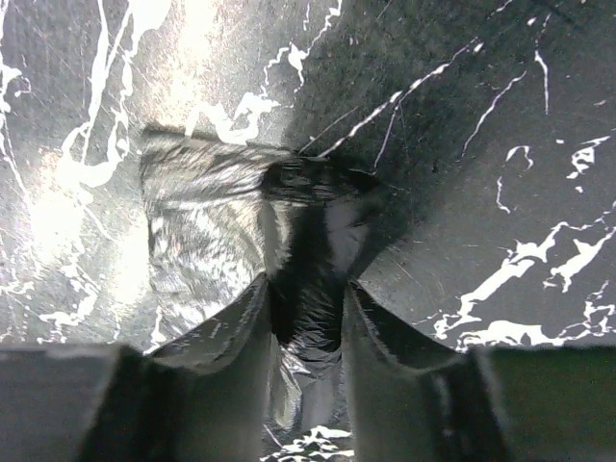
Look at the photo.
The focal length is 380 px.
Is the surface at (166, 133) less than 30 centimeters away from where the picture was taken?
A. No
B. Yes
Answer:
B. Yes
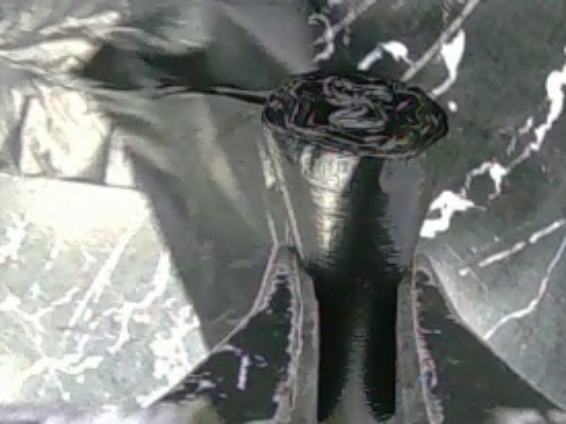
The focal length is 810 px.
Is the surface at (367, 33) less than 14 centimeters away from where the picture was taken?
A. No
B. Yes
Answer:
A. No
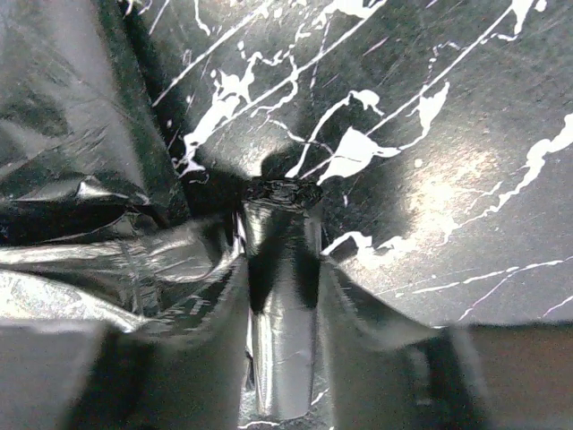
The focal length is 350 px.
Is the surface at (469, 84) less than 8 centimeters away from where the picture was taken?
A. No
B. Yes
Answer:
A. No
